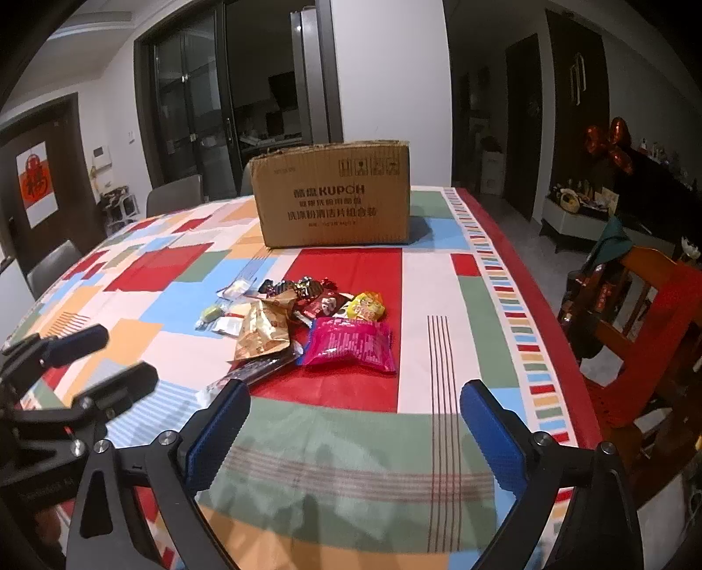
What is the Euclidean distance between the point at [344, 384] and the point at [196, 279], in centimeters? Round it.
32 centimetres

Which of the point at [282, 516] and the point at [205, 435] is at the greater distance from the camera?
the point at [282, 516]

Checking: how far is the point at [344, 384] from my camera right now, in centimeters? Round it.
22 centimetres

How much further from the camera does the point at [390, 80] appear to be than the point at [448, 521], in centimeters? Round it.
93 centimetres

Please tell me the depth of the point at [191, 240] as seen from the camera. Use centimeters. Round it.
54 centimetres

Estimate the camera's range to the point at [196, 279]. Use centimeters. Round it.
38 centimetres

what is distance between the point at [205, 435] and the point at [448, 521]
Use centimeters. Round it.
15 centimetres

